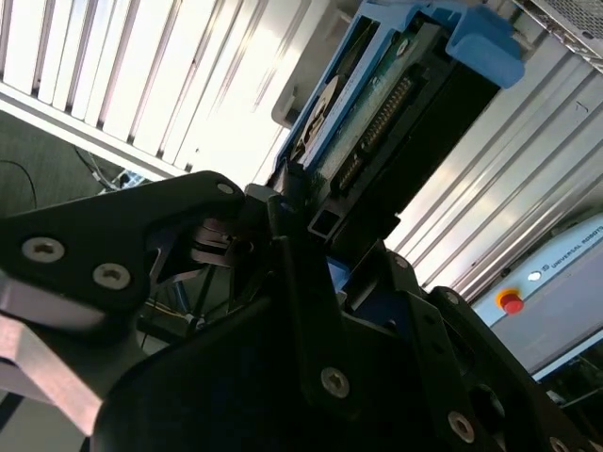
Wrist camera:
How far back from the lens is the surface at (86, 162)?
approximately 140 centimeters

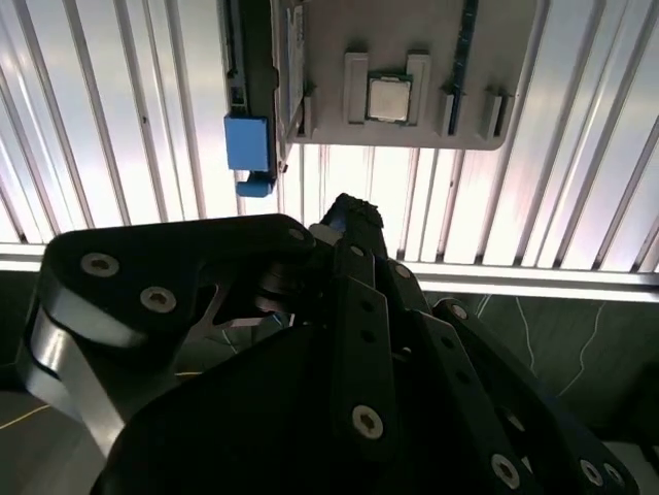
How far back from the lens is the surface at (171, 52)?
approximately 33 centimeters

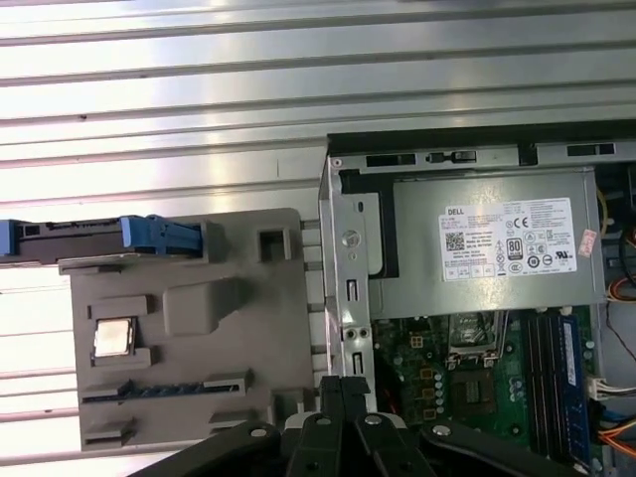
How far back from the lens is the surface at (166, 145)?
approximately 38 centimeters

